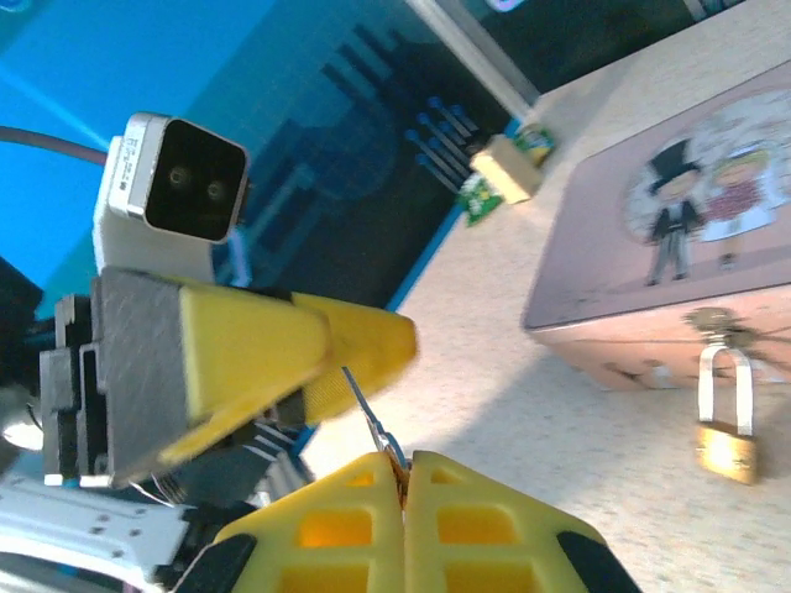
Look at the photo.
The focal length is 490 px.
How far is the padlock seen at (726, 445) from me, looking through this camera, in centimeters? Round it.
26

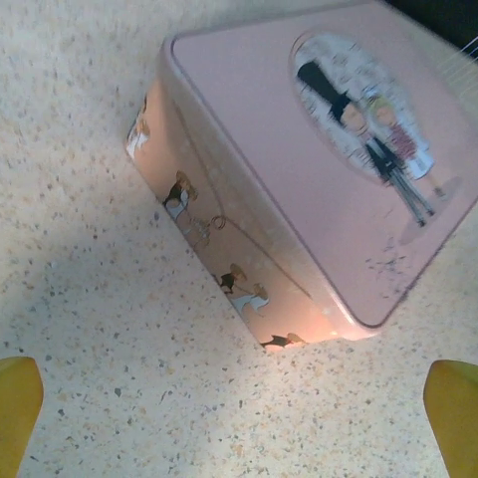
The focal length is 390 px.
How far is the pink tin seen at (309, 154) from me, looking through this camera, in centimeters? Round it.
21

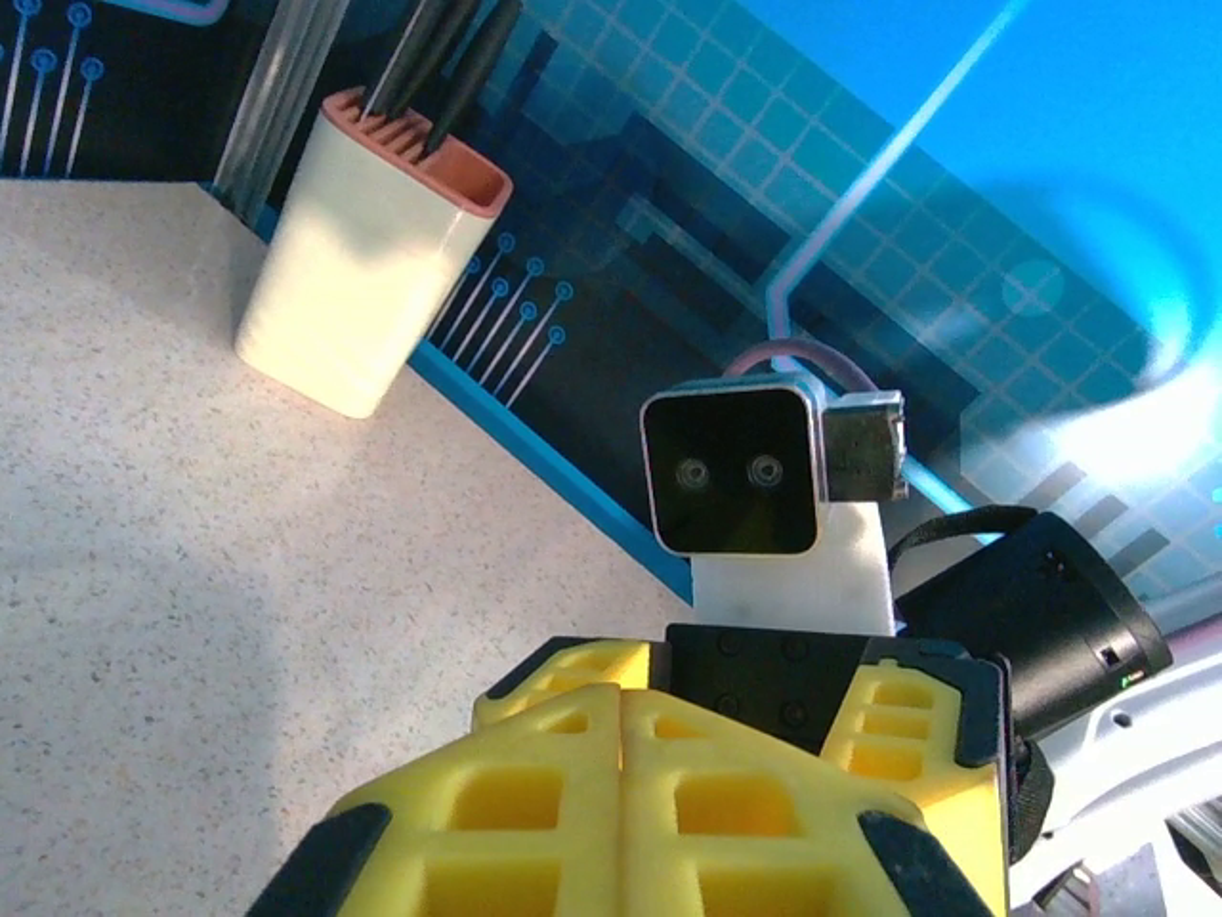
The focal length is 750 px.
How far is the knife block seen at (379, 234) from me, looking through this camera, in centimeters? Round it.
50

